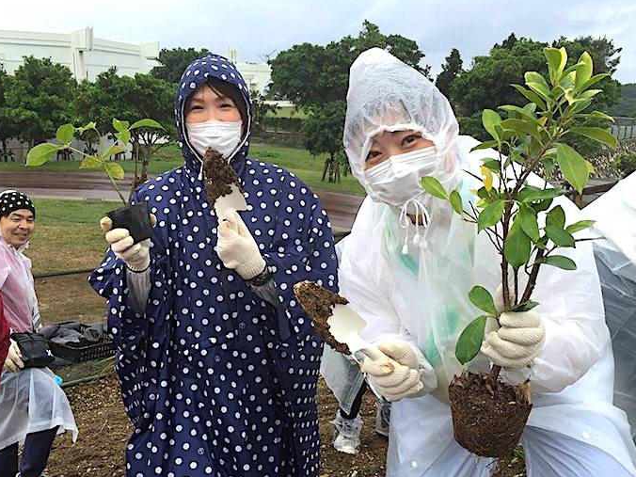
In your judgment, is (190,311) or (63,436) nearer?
(190,311)

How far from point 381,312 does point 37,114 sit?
17.9m

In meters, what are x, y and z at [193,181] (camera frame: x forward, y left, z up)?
(2.04, 0.38, 0.18)

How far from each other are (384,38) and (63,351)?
854cm

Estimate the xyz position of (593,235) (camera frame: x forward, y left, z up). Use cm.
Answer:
(214, -87, 1)

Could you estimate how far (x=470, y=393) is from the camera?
1546 mm

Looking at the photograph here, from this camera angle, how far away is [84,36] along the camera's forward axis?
27878 millimetres

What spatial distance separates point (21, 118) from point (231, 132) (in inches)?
693

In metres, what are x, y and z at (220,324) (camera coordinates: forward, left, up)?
(1.94, 0.28, -0.25)

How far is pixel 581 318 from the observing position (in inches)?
68.8

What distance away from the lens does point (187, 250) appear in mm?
1955

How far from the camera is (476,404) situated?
1.53m

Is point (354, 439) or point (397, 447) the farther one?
point (354, 439)

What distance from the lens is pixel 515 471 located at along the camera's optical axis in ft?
10.0

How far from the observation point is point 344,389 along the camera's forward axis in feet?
10.7

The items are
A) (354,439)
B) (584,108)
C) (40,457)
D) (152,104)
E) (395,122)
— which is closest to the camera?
(584,108)

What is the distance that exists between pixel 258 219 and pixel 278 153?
1796cm

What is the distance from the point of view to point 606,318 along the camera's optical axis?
2.31 meters

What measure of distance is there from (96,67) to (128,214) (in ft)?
96.2

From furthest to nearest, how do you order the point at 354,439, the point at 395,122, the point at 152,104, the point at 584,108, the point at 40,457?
1. the point at 152,104
2. the point at 354,439
3. the point at 40,457
4. the point at 395,122
5. the point at 584,108

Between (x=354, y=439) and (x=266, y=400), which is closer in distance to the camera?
(x=266, y=400)

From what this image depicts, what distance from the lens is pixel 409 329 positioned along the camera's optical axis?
6.59 feet

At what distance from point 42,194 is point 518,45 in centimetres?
1031
